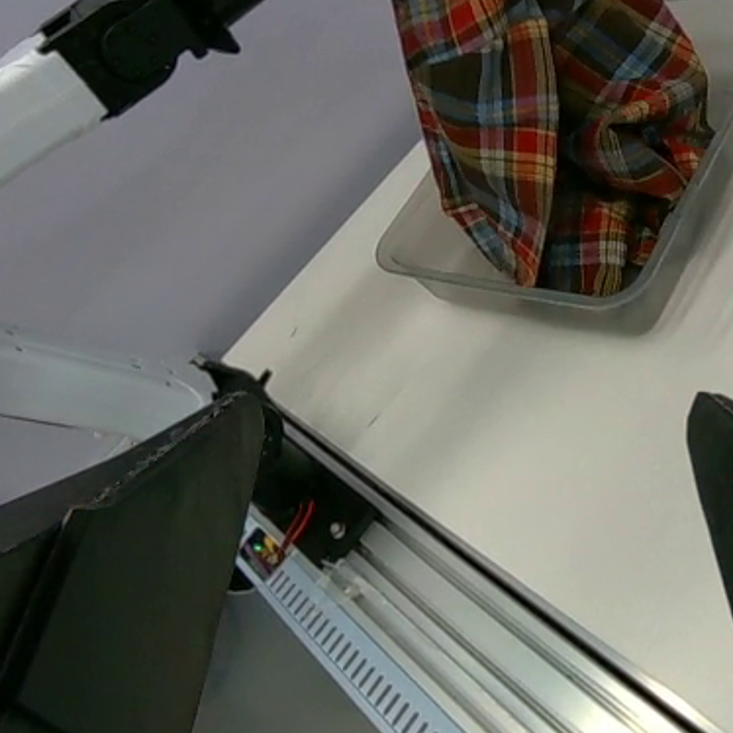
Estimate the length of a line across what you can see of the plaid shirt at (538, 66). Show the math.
Physical span ~ 24.6 cm
Opposite edges: (413, 95), (683, 33)
Span in pixels = sqrt((683 - 413)**2 + (95 - 33)**2) = 277 px
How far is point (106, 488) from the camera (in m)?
0.093
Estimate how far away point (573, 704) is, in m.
0.499
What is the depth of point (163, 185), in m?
0.869
